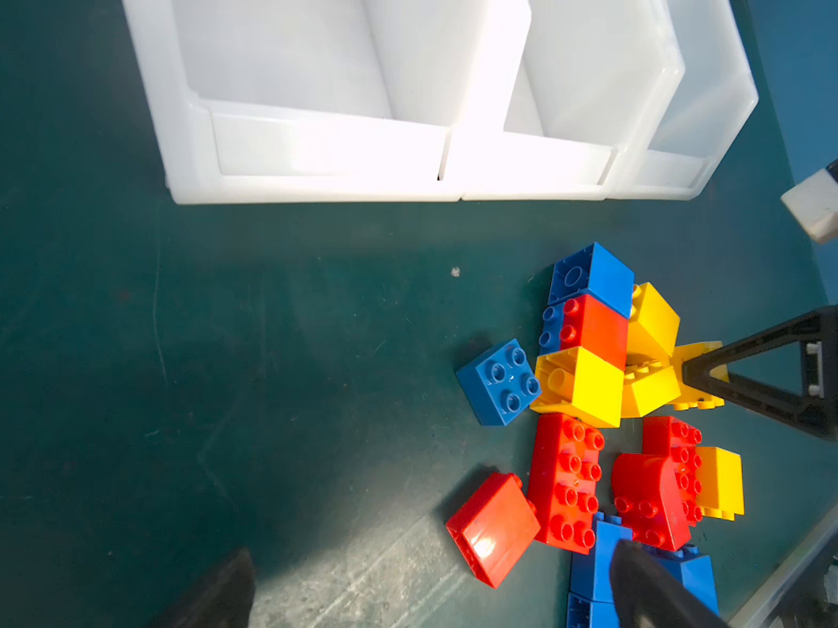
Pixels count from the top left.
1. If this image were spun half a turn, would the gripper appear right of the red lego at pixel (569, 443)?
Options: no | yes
yes
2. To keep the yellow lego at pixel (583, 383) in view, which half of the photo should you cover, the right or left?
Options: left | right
left
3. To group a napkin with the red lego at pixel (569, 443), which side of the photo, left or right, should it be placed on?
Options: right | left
right
